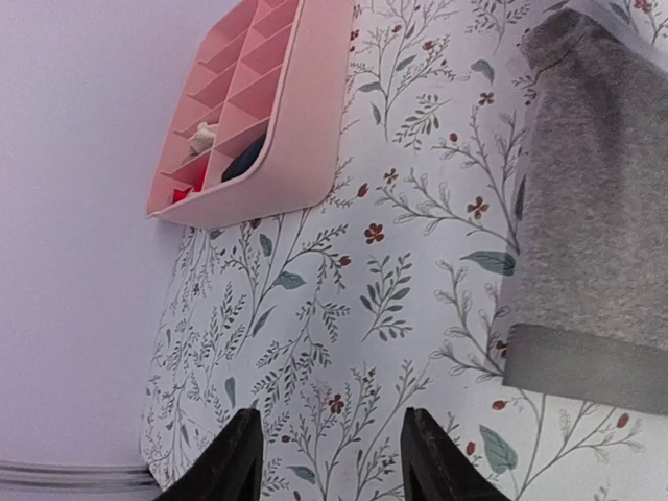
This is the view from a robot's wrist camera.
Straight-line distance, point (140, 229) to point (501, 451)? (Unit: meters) ~0.467 meters
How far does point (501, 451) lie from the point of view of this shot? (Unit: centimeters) ~16.0 centimeters
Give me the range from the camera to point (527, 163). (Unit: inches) ~7.6 inches
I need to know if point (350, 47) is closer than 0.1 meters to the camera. no
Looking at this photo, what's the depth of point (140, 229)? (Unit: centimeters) ~43.5 centimeters
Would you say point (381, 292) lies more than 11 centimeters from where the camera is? yes
